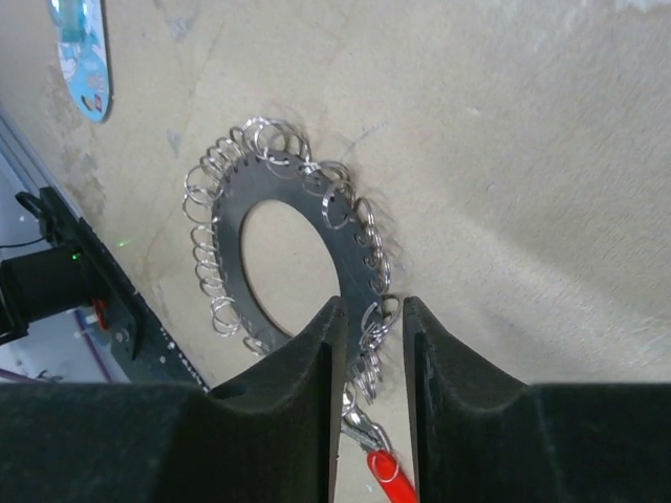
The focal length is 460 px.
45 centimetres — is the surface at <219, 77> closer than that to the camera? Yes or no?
yes
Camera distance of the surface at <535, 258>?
around 16.0 centimetres
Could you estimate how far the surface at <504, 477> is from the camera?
around 4.7 centimetres
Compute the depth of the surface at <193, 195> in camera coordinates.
around 31.0 centimetres
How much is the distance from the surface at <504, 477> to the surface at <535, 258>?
around 12.7 centimetres
